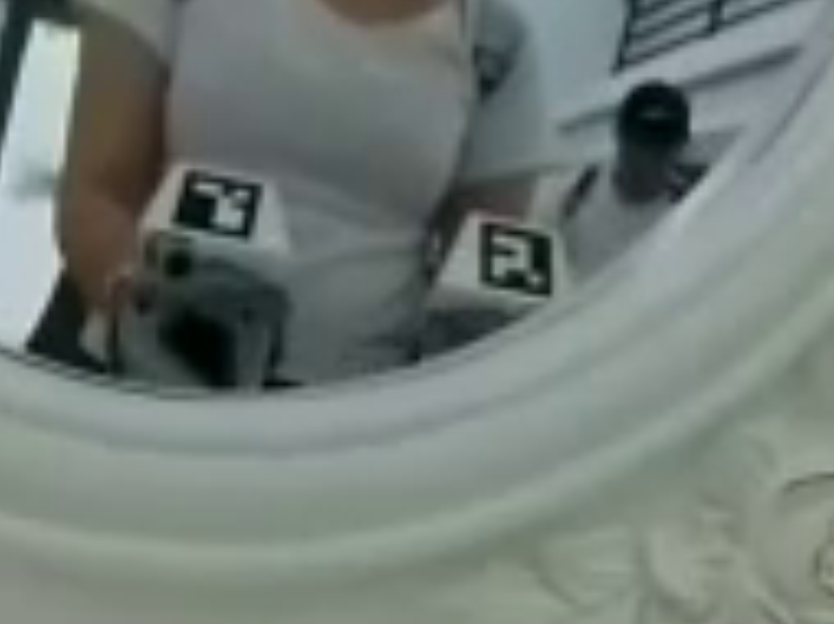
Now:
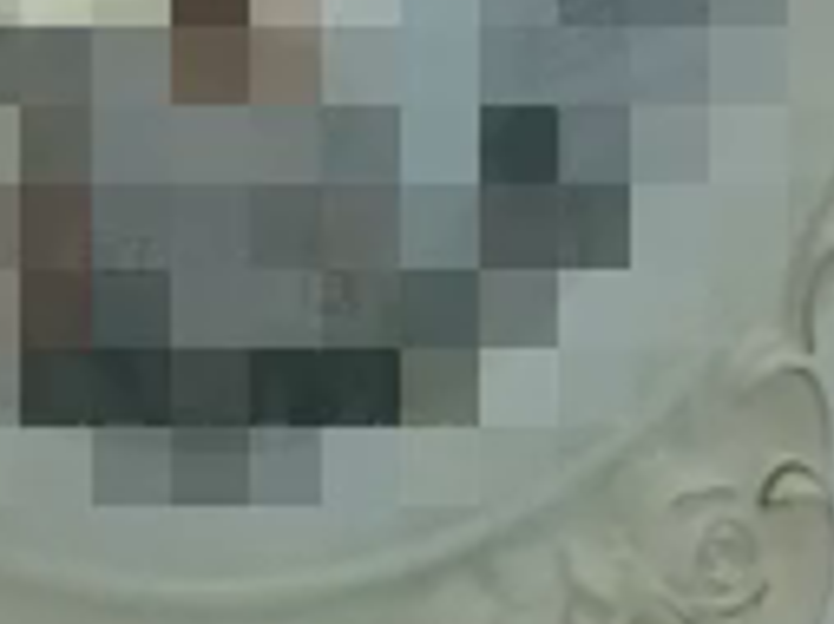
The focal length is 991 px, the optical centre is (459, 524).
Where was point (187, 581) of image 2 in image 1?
[150, 548]
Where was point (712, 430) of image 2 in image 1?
out of view
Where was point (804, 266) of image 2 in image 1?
out of view
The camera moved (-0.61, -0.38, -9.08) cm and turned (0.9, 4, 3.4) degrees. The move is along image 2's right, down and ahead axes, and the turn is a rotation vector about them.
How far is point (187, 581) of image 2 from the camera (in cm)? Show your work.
Same point in image 1: (150, 548)
Lens distortion: small
Without the rotation = (150, 548) rotated by (-0.9, -4, -3.4) degrees = (75, 585)
Parallax in x = 75 − 187 = -112 px
Pixels from centre = 75 − 459 = -384 px
Depth = (focal length × move right − pixels from centre × move ahead) / parallax = (991 × (-0.61) − (-384) × (-9.08)) / (-112) = (-604.51 − 3486.72) / (-112) = -4091.23 / (-112) = 36.5 cm
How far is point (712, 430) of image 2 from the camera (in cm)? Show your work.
Same point in image 1: out of view, so can't triangulate
Depth by eye ≈ 44.3 cm
